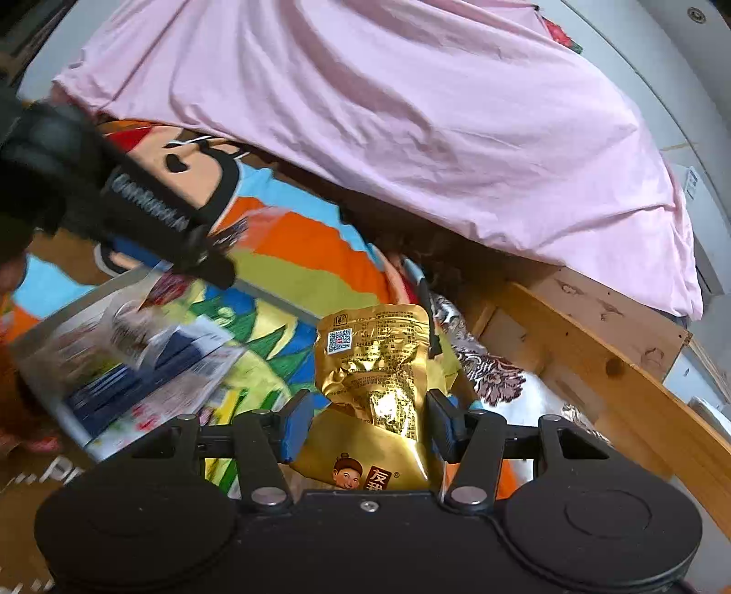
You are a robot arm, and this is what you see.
<question>Give me the depth of the spot at pixel column 609, row 204. (in mm) Tell me briefly.</question>
<answer>459 mm from the camera.</answer>
<question>Depth of the spot at pixel column 522, row 167 from the viewer (mm)? Tell me briefly.</question>
<answer>Maybe 481 mm.</answer>
<question>What margin of depth does the spot at pixel column 500, row 217 have over the spot at pixel column 366, row 343 (mm)? Tell me briefly.</question>
<answer>Around 356 mm, I think.</answer>
<question>what depth is the spot at pixel column 539, row 220 at
(in mm) Tell me briefly.</question>
<answer>The camera is 488 mm from the spot at pixel column 539, row 220.</answer>
<question>Range to the spot at pixel column 143, row 91 (mm)? Tell me briefly.</question>
<answer>Maybe 497 mm.</answer>
